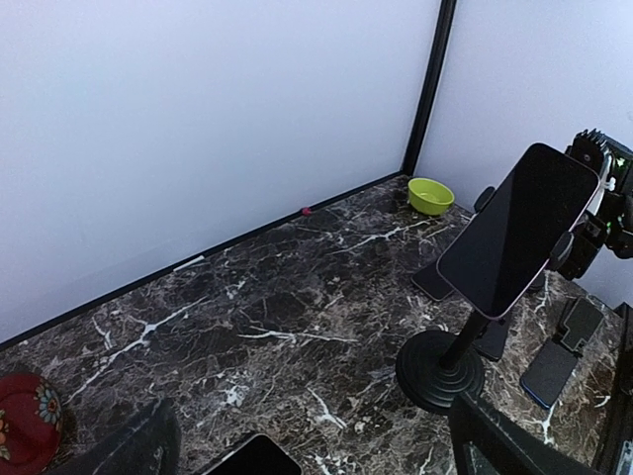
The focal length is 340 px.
Work out how far the spot at (234, 169) is from the camera's viewpoint. Use inches. No need to be exact. Answer in JSON.
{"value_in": 22}
Taking the spot at (155, 304) as the reference, how far behind it is the spot at (227, 232) in depth, in inches? No need to be exact. Answer in JSON.
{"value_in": 6}
Please tell me the depth of the spot at (66, 380) as seen from the camera. Use inches. No need to be exact. Answer in JSON.
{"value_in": 14}
How far away from the viewer does the spot at (346, 409) sit, in inches? No need to be exact. Answer in JSON.
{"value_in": 15}
Depth of the spot at (401, 375) from the viewer, in inches? No need to be exact. Answer in JSON.
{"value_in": 14}
